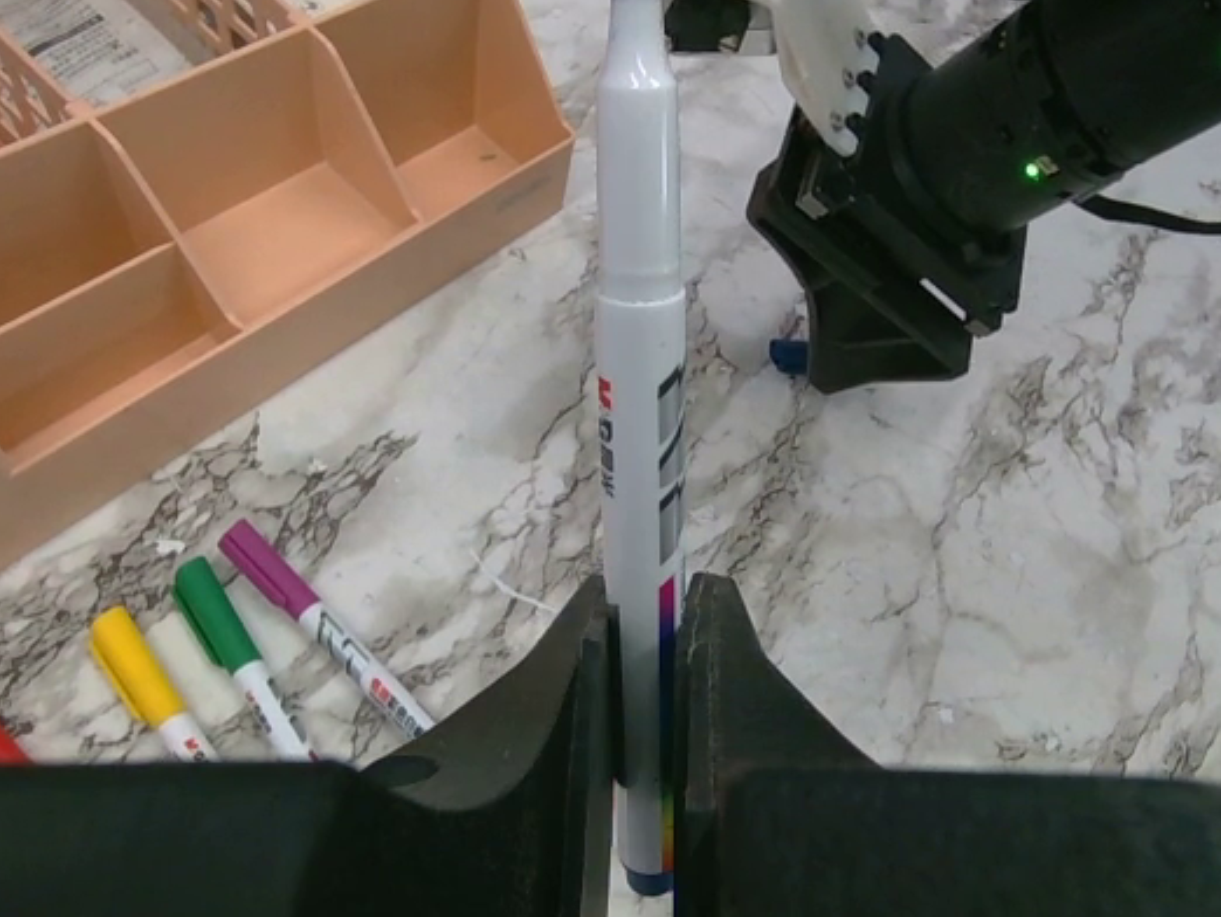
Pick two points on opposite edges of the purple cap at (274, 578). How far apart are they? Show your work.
True span ≈ 3.8 cm
Edge pixels: (229, 529), (304, 610)
Span in pixels = √((304 - 229)² + (610 - 529)²) = 110 px
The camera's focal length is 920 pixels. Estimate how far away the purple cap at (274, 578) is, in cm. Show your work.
Depth = focal length × true span / span in pixels = 920 × 3.8 / 110 = 31.8 cm
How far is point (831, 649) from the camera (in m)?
0.36
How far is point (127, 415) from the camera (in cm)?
29.2
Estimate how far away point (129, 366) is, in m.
0.32
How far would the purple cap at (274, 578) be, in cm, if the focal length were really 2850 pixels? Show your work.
Depth = focal length × true span / span in pixels = 2850 × 3.8 / 110 = 98.5 cm
